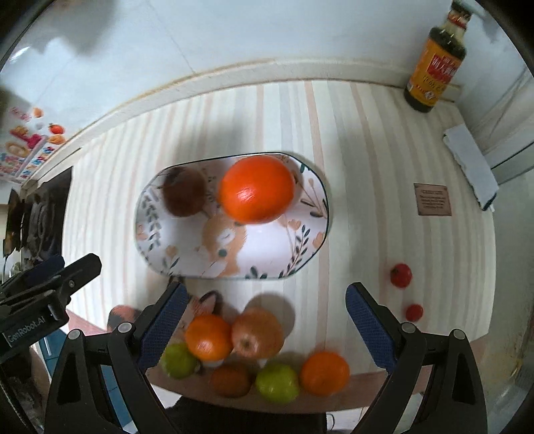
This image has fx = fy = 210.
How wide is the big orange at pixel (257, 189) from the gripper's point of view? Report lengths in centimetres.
8.2 cm
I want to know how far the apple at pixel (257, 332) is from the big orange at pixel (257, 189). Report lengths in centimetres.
14.8 cm
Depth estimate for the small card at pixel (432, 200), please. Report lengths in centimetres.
23.5 cm
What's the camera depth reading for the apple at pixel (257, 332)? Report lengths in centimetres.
19.9 cm
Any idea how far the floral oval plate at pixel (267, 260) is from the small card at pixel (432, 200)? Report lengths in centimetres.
26.4 cm
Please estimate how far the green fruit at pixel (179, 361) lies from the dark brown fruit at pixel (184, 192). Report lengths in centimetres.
22.6 cm
